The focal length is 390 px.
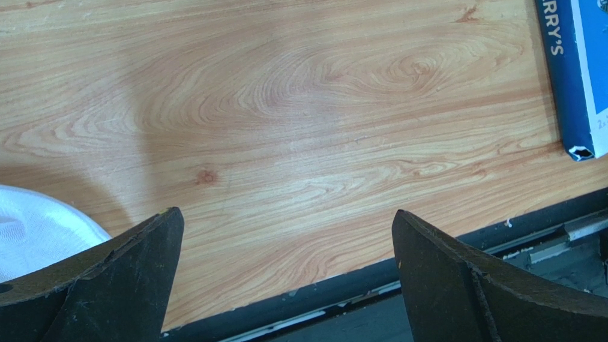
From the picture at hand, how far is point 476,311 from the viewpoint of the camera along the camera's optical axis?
3.34 inches

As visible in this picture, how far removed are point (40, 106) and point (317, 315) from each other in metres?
0.28

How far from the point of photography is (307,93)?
309 mm

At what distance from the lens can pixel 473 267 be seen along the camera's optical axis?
91mm

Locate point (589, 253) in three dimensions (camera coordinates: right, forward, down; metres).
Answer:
(0.326, 0.453, 0.094)

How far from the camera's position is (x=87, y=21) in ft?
0.82

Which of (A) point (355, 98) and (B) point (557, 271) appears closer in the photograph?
(A) point (355, 98)

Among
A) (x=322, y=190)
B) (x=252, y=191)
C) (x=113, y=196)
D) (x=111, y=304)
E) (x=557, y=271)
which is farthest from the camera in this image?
(x=557, y=271)

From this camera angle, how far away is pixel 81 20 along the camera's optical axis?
0.816 ft

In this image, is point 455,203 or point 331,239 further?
point 455,203

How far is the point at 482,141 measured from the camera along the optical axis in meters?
0.38

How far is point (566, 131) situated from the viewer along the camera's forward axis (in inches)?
15.36

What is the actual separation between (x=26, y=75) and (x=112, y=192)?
0.309 ft

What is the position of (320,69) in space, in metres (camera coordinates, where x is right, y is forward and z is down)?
(0.013, 0.309, -0.080)

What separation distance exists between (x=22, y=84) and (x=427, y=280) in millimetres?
270

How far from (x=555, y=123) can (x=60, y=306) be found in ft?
1.48

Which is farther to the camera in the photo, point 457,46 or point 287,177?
point 457,46

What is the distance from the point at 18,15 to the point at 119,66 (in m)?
0.07

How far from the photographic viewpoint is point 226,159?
0.977 feet

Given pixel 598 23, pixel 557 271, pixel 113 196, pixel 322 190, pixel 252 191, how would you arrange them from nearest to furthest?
pixel 113 196 → pixel 252 191 → pixel 322 190 → pixel 598 23 → pixel 557 271

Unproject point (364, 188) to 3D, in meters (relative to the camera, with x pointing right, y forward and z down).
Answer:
(0.052, 0.342, 0.015)

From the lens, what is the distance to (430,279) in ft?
0.36

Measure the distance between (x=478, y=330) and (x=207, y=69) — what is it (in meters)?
0.25
